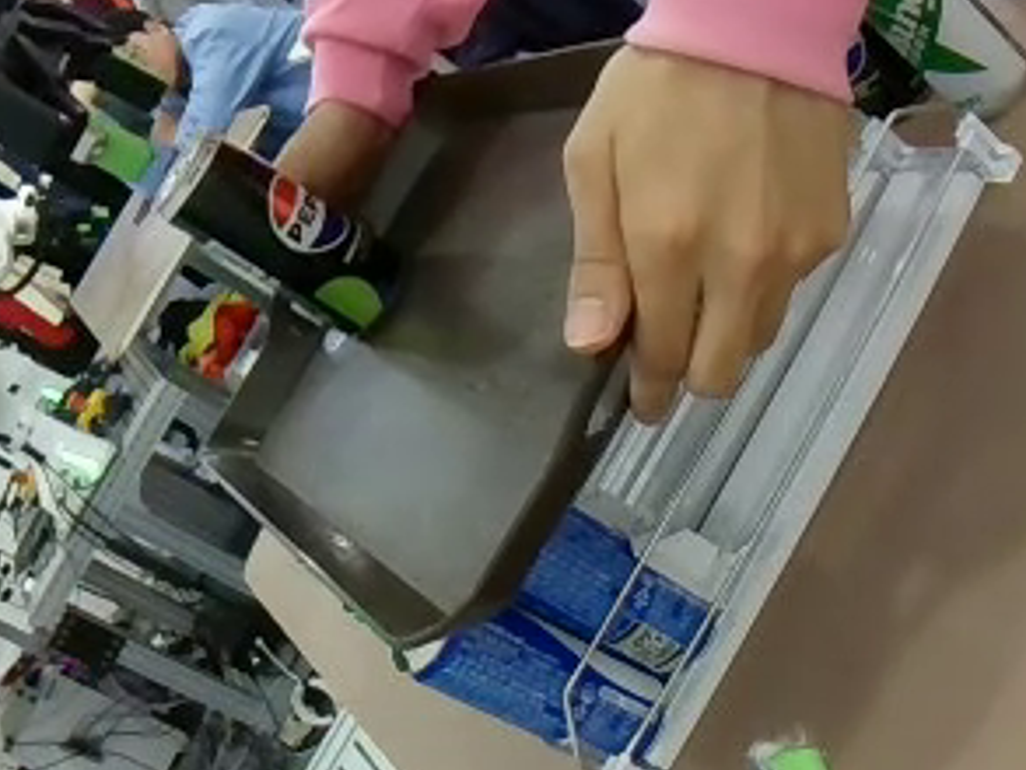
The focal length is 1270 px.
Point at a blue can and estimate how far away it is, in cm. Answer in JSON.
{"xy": [509, 663], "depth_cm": 56.9}
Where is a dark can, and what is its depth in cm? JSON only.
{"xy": [222, 197], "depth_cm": 65.4}
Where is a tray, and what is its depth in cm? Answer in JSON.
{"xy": [418, 453], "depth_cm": 63.8}
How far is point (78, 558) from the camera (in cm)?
269.5
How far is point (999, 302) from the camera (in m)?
0.57
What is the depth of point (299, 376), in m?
0.79
